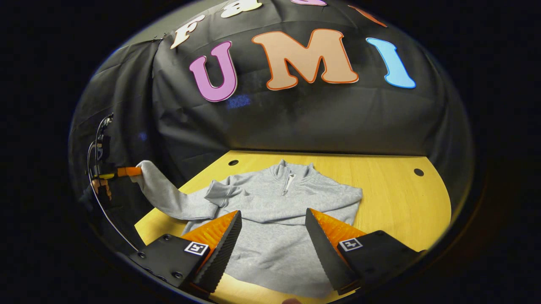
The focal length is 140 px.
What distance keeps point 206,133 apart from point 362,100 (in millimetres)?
810

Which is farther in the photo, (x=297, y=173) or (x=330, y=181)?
(x=297, y=173)

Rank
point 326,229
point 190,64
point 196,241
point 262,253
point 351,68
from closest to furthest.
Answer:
point 196,241
point 326,229
point 262,253
point 351,68
point 190,64

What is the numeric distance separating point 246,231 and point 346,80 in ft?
2.055

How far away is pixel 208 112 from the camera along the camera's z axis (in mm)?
641

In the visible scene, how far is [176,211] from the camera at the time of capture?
32.5 centimetres

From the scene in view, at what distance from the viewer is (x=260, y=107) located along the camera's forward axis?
55.8 cm

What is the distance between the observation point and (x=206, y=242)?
0.239 feet

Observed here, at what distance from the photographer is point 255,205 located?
363mm

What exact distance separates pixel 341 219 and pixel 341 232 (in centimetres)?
20.8

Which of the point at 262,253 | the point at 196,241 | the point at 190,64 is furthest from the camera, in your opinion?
the point at 190,64

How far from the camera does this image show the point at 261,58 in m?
0.412

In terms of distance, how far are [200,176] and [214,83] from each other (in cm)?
52.7

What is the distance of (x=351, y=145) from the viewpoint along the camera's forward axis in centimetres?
49.4

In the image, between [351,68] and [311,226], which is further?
[351,68]

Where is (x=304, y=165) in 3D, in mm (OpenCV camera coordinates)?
(129, 44, 511)

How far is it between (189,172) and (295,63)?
3.238ft

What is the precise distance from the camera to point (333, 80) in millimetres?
390

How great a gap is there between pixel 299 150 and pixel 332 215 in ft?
1.322

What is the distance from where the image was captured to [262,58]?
0.415 metres

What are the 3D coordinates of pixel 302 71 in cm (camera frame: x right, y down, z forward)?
(11.7, -35.8, 40.8)

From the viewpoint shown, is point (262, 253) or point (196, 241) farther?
point (262, 253)

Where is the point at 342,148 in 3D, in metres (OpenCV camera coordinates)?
(0.303, -0.033, 0.524)
